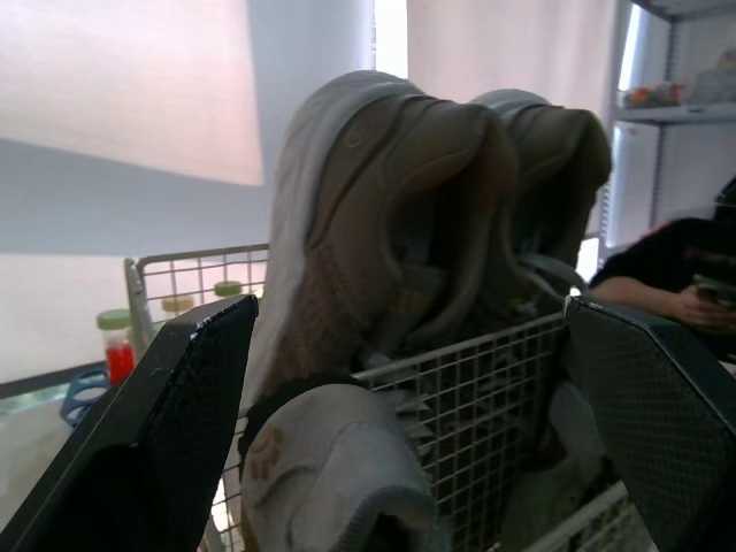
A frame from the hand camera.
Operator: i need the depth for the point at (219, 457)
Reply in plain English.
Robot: Somewhere near 0.080 meters.
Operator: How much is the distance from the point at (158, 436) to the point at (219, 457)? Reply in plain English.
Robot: It's about 0.022 meters.
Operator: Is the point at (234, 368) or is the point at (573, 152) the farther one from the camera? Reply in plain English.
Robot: The point at (573, 152) lies farther out.
